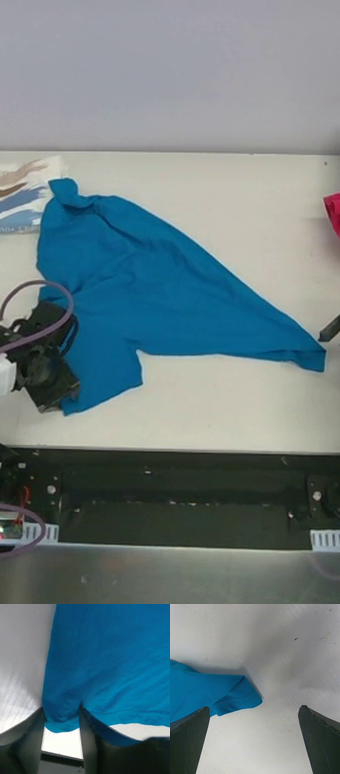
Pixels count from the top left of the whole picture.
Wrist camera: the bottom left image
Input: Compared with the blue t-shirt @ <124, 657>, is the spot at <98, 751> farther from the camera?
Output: no
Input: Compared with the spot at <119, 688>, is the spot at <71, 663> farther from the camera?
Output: no
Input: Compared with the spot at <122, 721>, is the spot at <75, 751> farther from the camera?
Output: yes
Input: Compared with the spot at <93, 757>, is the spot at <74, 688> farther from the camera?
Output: yes
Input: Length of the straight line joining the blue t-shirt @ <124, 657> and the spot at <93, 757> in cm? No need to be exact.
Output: 8
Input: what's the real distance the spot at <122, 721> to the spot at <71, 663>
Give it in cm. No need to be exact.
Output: 10
